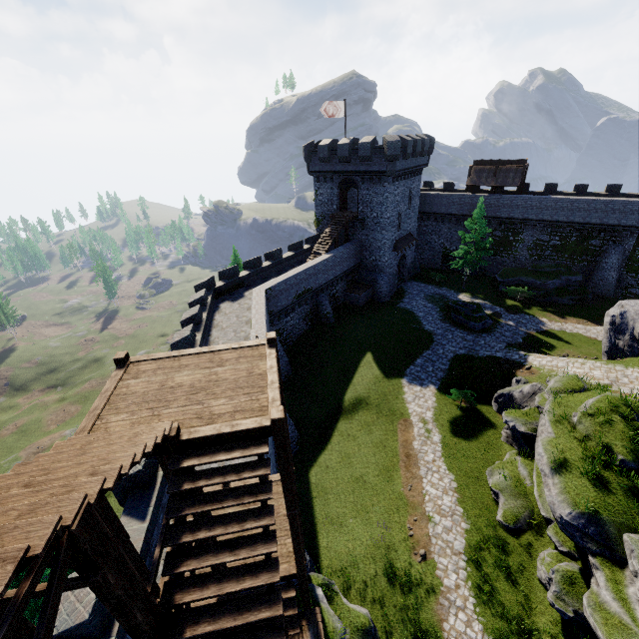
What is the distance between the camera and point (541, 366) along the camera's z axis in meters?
22.5

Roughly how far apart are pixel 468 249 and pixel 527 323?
1049cm

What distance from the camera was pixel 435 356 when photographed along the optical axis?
91.1 ft

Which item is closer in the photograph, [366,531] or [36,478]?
[36,478]

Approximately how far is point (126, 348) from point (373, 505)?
73.1 metres

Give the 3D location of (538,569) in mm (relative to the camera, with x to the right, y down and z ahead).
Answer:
(9255, 10562, 13492)

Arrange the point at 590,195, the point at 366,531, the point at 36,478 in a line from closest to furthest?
the point at 36,478, the point at 366,531, the point at 590,195

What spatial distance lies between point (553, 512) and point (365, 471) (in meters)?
9.83

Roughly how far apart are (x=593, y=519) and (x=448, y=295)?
29.5 meters

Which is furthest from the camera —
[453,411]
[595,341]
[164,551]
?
[595,341]

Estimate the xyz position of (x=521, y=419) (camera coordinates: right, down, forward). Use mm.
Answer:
(11440, 5678, 18078)

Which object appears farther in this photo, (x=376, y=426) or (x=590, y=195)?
(x=590, y=195)

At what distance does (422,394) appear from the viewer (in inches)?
939

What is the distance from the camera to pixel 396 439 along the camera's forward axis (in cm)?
2130

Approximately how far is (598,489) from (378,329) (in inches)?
842

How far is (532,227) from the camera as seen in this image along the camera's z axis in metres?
39.3

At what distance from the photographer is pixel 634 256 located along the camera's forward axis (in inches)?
1384

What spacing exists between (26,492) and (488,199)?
47.5 meters

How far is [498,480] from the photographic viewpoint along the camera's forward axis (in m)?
16.9

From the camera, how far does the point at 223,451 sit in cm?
598

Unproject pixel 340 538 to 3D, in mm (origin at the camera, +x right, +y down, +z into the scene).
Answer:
(1134, 11575, 16875)

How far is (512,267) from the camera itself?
4250cm

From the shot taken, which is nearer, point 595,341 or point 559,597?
point 559,597
